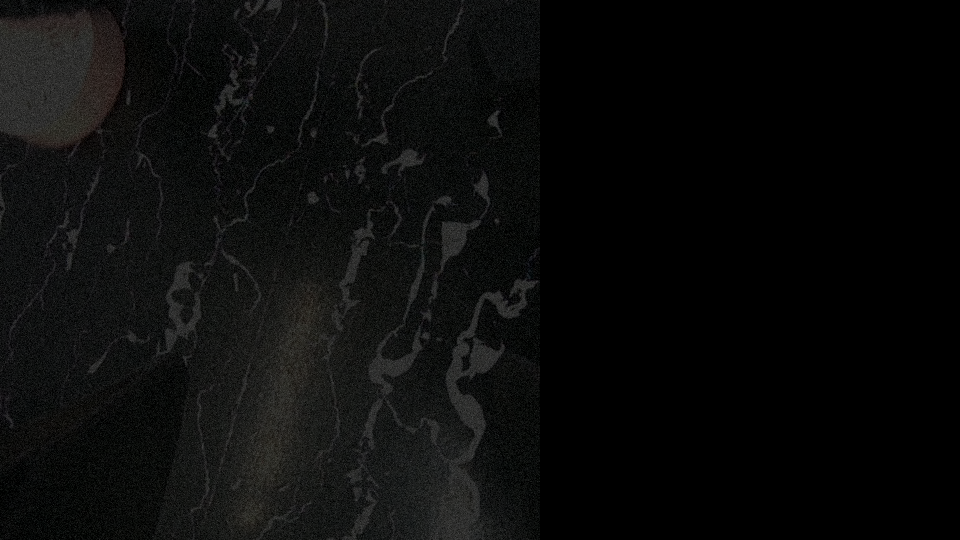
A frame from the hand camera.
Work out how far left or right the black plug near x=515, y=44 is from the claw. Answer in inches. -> right 3.0 inches
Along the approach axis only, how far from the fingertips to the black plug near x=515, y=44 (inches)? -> 5.9 inches
